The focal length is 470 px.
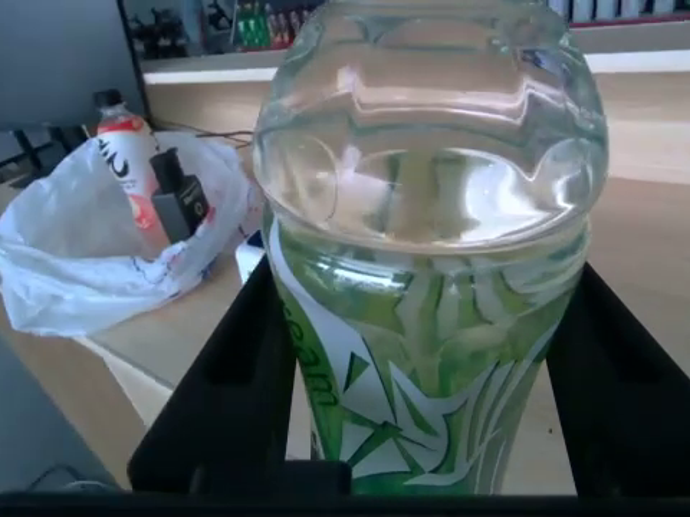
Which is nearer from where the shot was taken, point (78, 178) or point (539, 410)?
point (539, 410)

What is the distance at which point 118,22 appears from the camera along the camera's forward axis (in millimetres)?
894

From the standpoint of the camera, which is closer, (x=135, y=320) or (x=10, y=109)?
(x=135, y=320)

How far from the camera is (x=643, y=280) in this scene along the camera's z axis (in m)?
0.393

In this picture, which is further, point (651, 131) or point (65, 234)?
point (65, 234)

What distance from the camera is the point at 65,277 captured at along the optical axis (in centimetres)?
51.9

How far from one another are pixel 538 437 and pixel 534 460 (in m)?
0.017

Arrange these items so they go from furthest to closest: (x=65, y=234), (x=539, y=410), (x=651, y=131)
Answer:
(x=65, y=234)
(x=651, y=131)
(x=539, y=410)

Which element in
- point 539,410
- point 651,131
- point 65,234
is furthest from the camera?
point 65,234

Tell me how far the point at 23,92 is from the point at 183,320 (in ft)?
3.007

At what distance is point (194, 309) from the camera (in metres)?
0.516

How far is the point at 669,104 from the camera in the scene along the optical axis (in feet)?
1.566

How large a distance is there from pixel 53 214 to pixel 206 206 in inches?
7.37

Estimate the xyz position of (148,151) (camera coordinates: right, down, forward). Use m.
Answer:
(-0.254, -0.139, 0.634)

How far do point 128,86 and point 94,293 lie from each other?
597 millimetres

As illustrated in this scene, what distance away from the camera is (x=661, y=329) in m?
0.349

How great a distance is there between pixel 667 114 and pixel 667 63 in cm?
7.2

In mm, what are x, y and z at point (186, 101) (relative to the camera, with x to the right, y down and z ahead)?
(-358, -357, 1095)

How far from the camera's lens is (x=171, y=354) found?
465 millimetres

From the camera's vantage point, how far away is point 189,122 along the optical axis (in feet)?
3.741

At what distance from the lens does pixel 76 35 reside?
0.956 metres

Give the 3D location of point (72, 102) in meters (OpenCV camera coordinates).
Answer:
(-0.575, -0.331, 1.040)

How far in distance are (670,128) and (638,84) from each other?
61 millimetres
